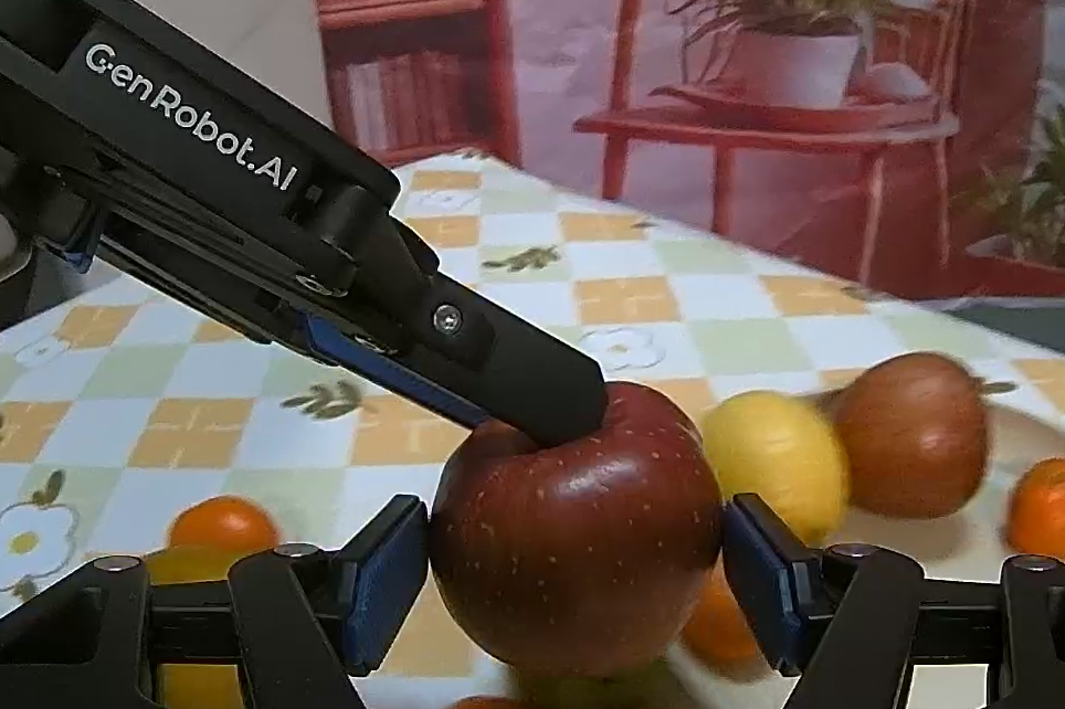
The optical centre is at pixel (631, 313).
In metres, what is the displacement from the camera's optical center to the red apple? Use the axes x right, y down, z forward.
-0.001, 0.039, 0.128

